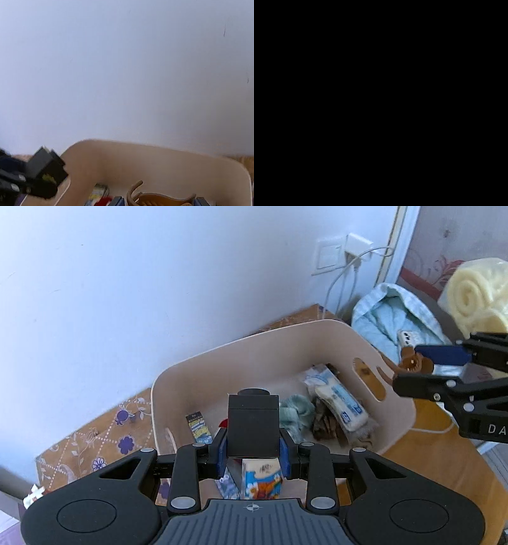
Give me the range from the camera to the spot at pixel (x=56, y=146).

~20.7 inches

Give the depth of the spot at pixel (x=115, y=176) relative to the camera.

~13.5 inches

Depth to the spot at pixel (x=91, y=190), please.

~13.8 inches

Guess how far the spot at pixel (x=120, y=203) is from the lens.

~4.4 inches

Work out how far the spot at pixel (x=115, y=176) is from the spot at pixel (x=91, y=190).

~2.4 inches

